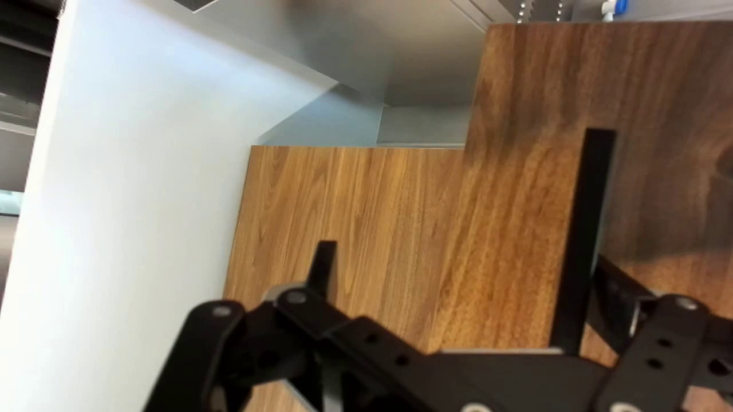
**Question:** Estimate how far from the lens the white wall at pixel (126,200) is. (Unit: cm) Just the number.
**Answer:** 68.2

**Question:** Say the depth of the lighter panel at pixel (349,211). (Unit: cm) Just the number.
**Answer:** 58.4

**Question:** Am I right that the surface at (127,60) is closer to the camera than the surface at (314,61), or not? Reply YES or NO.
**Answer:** YES

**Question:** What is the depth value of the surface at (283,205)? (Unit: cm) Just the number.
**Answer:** 70.4

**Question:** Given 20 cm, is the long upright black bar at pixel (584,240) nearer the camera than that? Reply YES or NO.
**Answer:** YES

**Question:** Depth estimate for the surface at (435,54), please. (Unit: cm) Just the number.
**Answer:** 64.0

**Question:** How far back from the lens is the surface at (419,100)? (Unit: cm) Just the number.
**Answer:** 90.6

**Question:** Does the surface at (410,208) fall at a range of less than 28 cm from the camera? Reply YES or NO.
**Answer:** NO

